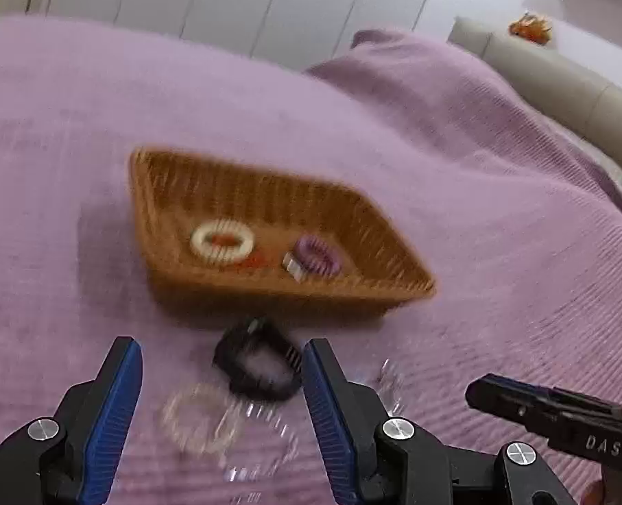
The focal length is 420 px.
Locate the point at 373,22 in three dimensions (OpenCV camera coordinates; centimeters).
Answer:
(42.5, -134.1, 223.8)

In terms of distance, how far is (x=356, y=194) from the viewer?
507 mm

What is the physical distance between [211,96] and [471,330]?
0.666 meters

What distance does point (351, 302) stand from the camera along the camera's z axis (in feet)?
1.243

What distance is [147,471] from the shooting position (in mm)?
204

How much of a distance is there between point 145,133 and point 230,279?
1.233 ft

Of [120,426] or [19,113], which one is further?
[19,113]

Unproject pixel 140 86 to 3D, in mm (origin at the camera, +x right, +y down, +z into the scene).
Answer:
(-313, -317, 712)

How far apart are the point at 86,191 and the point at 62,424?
374 mm

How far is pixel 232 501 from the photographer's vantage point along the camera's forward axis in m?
0.213

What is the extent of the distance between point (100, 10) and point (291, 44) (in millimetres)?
1037

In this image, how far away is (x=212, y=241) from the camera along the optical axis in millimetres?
375

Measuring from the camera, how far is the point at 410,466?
0.231ft

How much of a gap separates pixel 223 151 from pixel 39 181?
0.990 feet

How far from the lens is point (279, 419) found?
27.9 centimetres

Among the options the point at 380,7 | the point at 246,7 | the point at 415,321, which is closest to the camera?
the point at 415,321

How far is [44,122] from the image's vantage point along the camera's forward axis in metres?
0.456

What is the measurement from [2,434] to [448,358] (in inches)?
16.09

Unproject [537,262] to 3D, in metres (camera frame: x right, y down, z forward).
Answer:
(0.428, 0.022, 0.713)

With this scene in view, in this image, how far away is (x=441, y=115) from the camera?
129.3 centimetres

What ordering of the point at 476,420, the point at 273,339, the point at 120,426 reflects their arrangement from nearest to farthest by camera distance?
the point at 120,426
the point at 273,339
the point at 476,420

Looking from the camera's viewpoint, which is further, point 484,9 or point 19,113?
point 484,9

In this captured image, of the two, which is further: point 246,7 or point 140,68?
point 246,7
